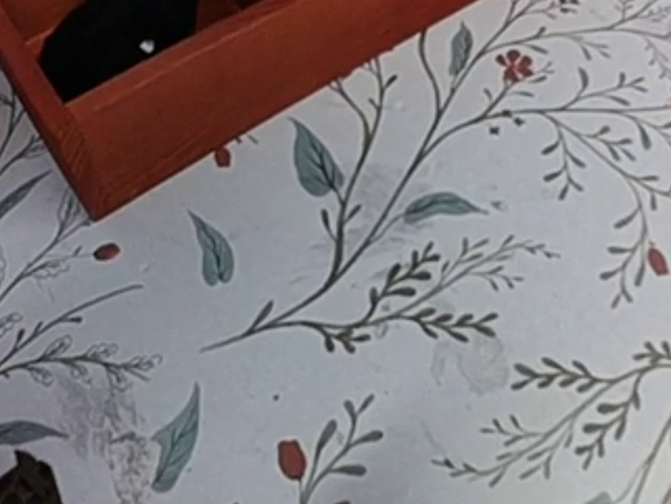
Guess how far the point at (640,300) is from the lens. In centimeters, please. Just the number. 21.4
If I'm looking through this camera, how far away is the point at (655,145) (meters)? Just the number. 0.242
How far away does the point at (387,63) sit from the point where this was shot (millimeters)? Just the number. 253
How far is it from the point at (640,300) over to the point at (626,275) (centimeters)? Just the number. 1.0
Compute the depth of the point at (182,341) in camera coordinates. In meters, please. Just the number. 0.202
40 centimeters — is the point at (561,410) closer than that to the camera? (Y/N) Y
